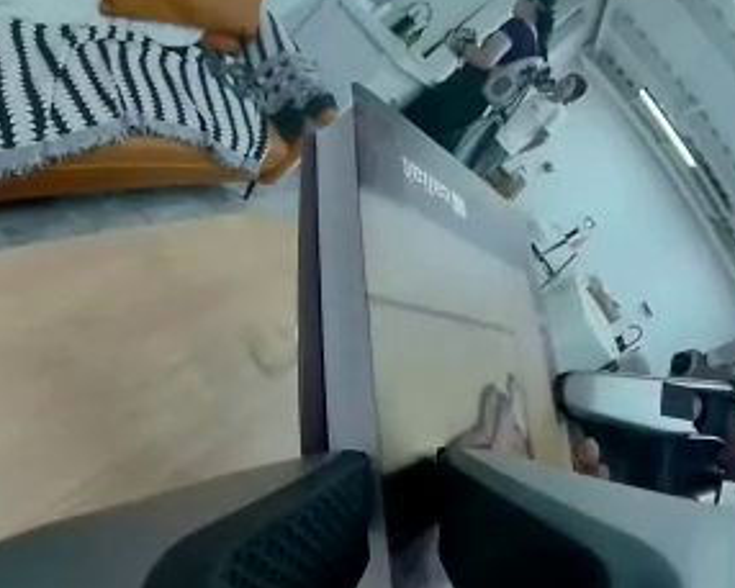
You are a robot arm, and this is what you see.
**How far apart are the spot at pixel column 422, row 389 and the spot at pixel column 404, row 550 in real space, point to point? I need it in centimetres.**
~4.0cm

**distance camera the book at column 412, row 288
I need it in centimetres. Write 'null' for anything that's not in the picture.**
~11.0cm

